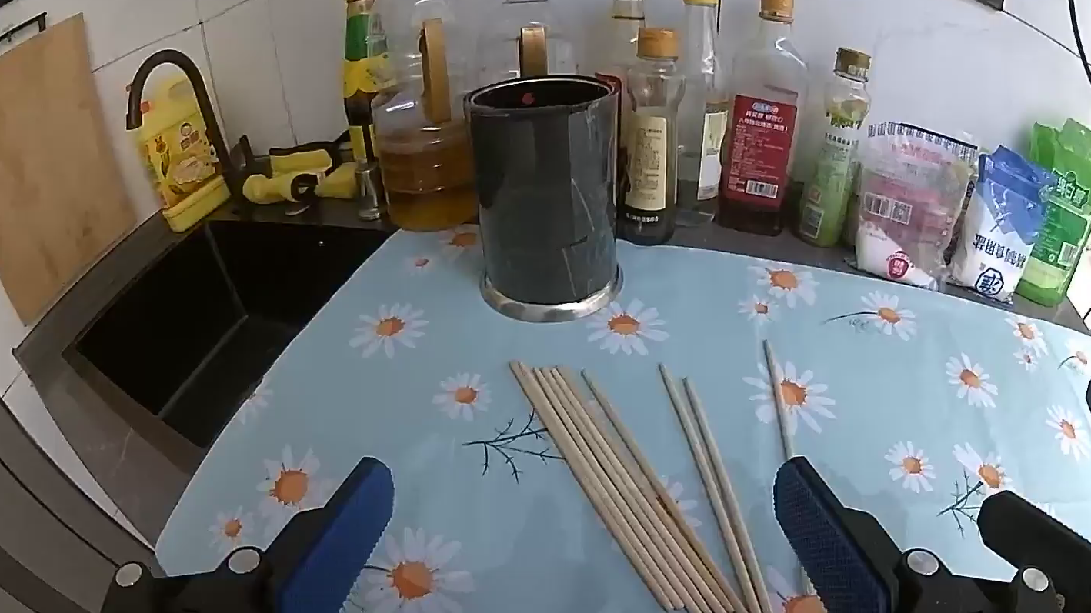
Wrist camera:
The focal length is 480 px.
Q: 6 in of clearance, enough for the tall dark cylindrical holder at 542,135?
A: Yep.
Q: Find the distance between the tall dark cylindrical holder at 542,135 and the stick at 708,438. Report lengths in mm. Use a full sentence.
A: A straight line from the tall dark cylindrical holder at 542,135 to the stick at 708,438 would be 210 mm long.
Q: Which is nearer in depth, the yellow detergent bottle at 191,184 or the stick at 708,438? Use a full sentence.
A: Between the yellow detergent bottle at 191,184 and the stick at 708,438, the one more in the foreground is the stick.
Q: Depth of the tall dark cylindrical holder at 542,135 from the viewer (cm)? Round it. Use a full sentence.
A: Along the camera's viewing axis, the tall dark cylindrical holder at 542,135 is 27 cm out.
